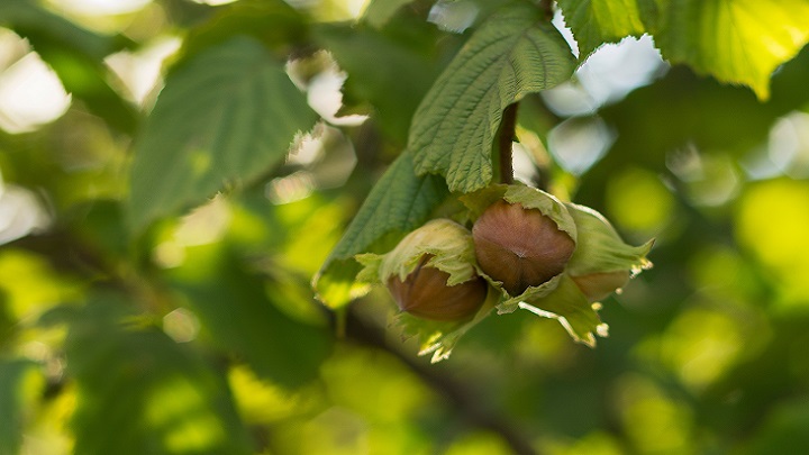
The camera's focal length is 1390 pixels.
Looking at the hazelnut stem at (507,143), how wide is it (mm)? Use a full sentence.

For the hazelnut stem at (507,143), the width is 2mm.

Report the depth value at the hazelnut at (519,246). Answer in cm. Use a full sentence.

The distance between the lens and the hazelnut at (519,246) is 24.0cm.

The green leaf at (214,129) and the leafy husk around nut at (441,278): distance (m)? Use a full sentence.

A straight line from the green leaf at (214,129) to the leafy husk around nut at (441,278) would be 0.110m long.

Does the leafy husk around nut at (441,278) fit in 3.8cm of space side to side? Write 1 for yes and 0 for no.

1

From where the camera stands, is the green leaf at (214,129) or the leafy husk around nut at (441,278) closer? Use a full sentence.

Checking the green leaf at (214,129) against the leafy husk around nut at (441,278), the one with less depth is the leafy husk around nut.

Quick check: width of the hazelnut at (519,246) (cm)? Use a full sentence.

The breadth of the hazelnut at (519,246) is about 1.7cm.

